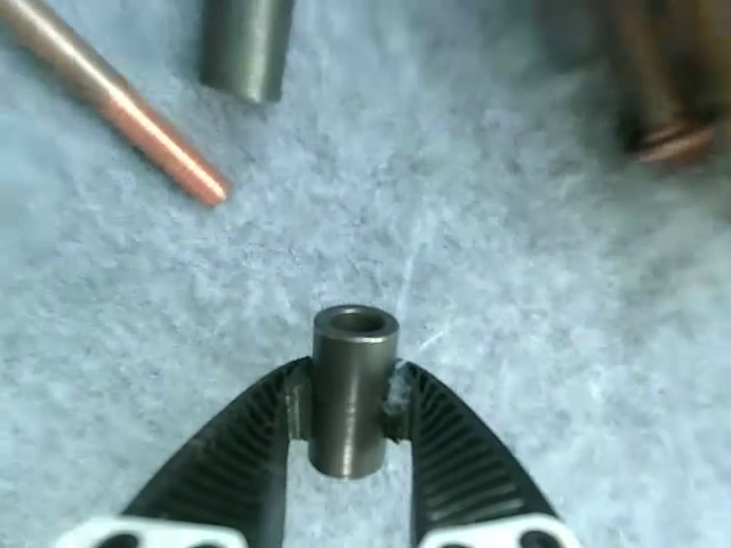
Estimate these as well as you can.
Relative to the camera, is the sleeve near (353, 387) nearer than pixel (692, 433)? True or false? True
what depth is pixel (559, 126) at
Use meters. 0.12m
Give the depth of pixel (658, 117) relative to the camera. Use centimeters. 11cm
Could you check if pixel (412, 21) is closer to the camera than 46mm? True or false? False
